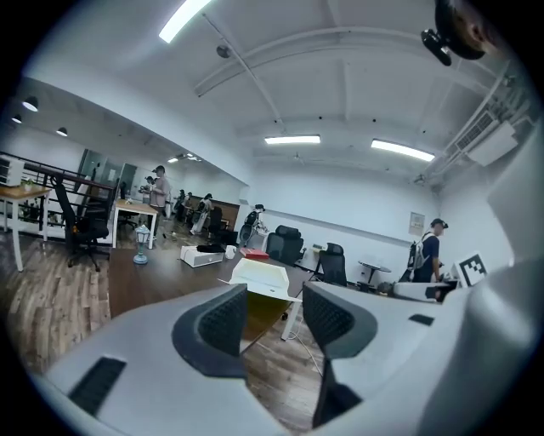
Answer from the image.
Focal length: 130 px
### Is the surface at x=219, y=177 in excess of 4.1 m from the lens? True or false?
True.

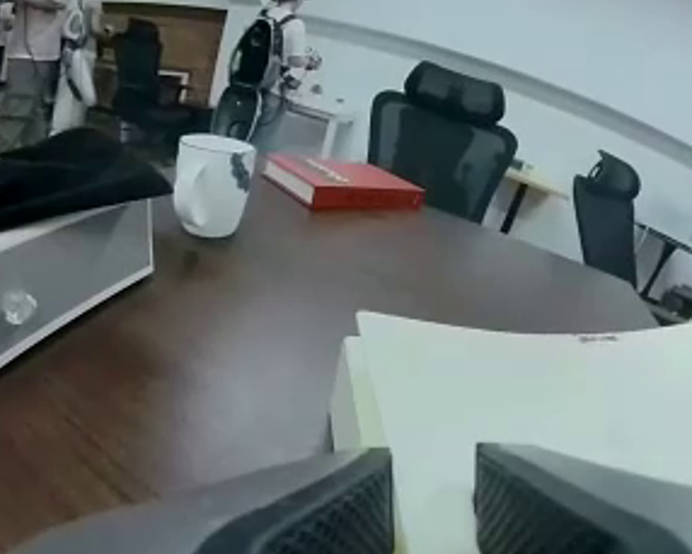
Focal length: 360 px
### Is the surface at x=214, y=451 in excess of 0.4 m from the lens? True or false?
False.

